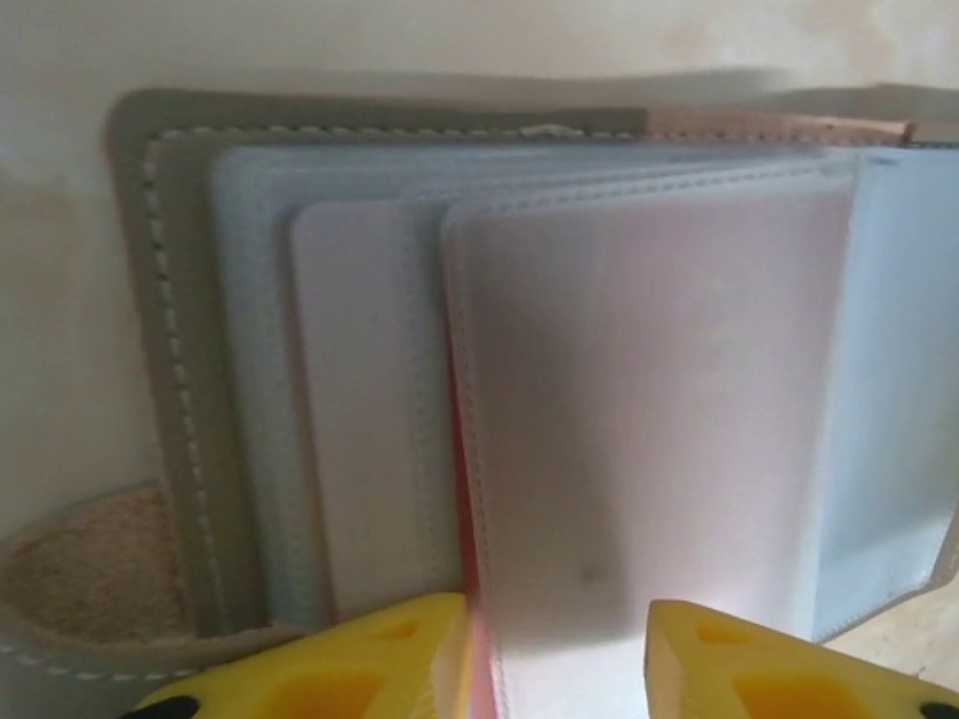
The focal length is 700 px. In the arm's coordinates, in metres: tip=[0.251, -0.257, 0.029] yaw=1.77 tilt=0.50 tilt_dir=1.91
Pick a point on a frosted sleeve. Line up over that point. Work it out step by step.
Frosted sleeve: at (652, 407)
Going straight down, the gripper lands at: (547, 614)
Gap right in the image: about 0.016 m
Gap up in the image: about 0.028 m
Image right, in the arm's axes = (cos(yaw), sin(yaw)) = (cos(1.77), sin(1.77)) = (-0.198, 0.980)
Image up, in the arm's axes = (-sin(yaw), cos(yaw)) = (-0.980, -0.198)
Move = gap right * image right + gap up * image up = 0.016 * (-0.198, 0.980) + 0.028 * (-0.980, -0.198) = (-0.031, 0.010) m
Target = tip + move = (0.251, -0.257) + (-0.031, 0.010) = (0.220, -0.247) m
Length of the move = sqrt((-0.031)^2 + 0.010^2) = 0.033 m
Lined up before moving (within 0.02 m)? 0.033 >= 0.02, so no
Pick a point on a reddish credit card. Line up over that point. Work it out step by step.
Reddish credit card: at (465, 530)
Going straight down, the gripper lands at: (547, 614)
Gap right in the image: about -0.011 m
Gap up in the image: about 0.016 m
Image right, in the arm's axes = (cos(yaw), sin(yaw)) = (cos(1.77), sin(1.77)) = (-0.198, 0.980)
Image up, in the arm's axes = (-sin(yaw), cos(yaw)) = (-0.980, -0.198)
Move = gap right * image right + gap up * image up = -0.011 * (-0.198, 0.980) + 0.016 * (-0.980, -0.198) = (-0.014, -0.014) m
Target = tip + move = (0.251, -0.257) + (-0.014, -0.014) = (0.237, -0.271) m
Length of the move = sqrt((-0.014)^2 + (-0.014)^2) = 0.01980 m
Lined up before moving (within 0.02 m)? 0.01980 < 0.02, so yes
